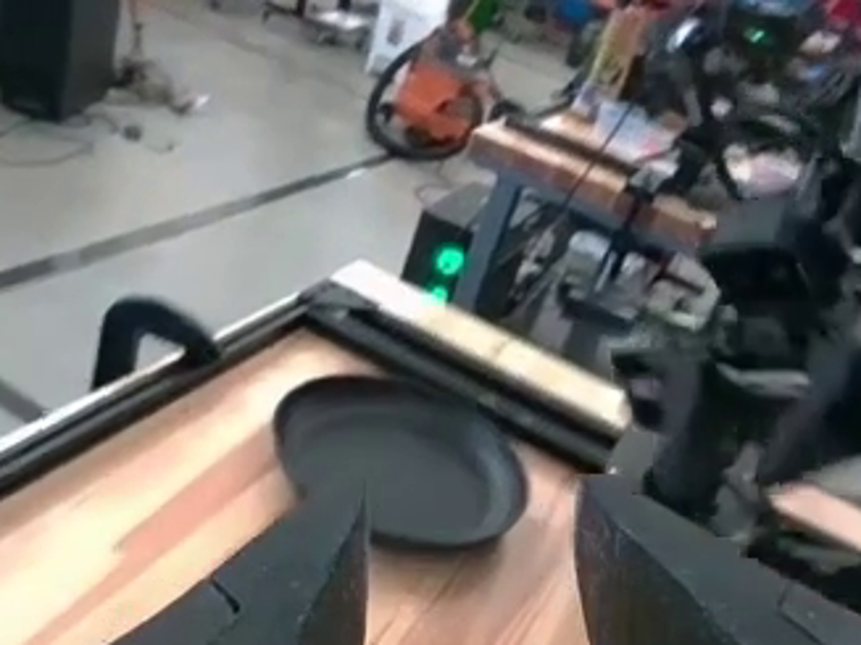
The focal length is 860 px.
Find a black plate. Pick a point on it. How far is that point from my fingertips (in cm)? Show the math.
Where the fingertips would meet: at (484, 513), depth ~ 11.0 cm
Black plate: at (401, 464), depth ~ 65.2 cm
Ahead = object depth - fingertip depth = 65.2 - 11.0 = 54.2 cm
Right of the fingertips ~ -1.3 cm
Down from the fingertips ~ 5.7 cm
Straight-line distance = sqrt(ahead**2 + right**2 + down**2) = sqrt(54.2**2 + (-1.3)**2 + 5.7**2) = 54.5 cm
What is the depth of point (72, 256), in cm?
233.9
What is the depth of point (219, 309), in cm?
231.8
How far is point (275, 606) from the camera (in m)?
0.069
